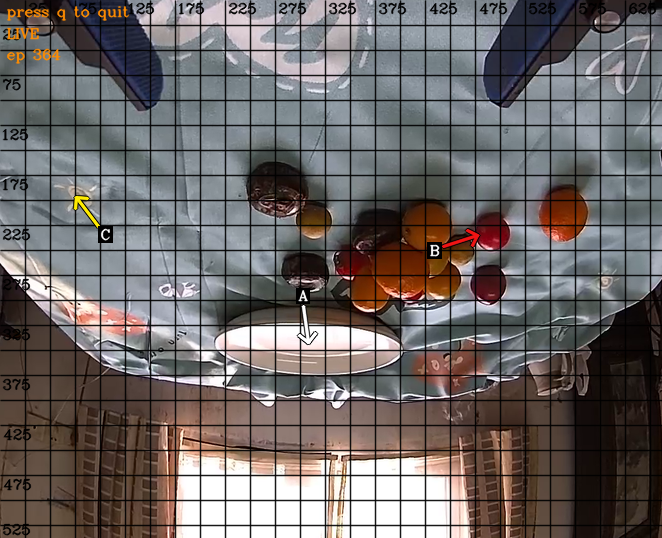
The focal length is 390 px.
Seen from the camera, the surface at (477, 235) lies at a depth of 0.31 m.
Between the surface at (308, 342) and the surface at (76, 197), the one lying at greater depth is the surface at (308, 342).
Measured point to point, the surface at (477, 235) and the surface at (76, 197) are 0.34 m apart.
